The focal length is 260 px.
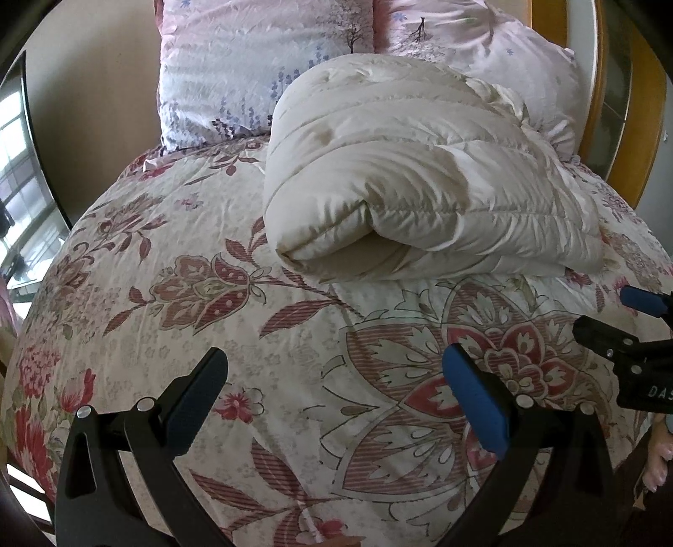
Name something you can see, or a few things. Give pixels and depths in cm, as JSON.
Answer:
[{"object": "bed", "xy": [177, 269], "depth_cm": 18.0}, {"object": "cream puffer coat", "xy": [421, 181], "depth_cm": 10.3}]

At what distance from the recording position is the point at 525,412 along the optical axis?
0.055 m

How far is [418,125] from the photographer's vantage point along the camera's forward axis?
0.404 feet

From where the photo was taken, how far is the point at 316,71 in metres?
0.200

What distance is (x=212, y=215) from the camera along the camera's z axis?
0.741 feet

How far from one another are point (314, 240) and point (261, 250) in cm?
9.5

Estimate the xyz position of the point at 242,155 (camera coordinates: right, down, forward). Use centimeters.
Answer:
(-13.1, -16.5, 32.0)

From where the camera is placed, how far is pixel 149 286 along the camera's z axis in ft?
0.551

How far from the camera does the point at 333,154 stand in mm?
117

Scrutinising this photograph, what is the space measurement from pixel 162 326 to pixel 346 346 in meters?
0.124

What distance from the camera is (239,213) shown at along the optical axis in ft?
0.743

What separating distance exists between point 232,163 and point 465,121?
0.952 ft

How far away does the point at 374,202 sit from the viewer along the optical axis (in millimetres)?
100

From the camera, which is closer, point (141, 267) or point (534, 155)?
point (534, 155)

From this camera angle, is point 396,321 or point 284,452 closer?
point 284,452

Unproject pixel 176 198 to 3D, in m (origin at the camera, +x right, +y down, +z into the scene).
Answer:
(-0.190, -0.089, 0.257)

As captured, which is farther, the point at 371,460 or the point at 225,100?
the point at 225,100

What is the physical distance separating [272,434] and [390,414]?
0.059 m
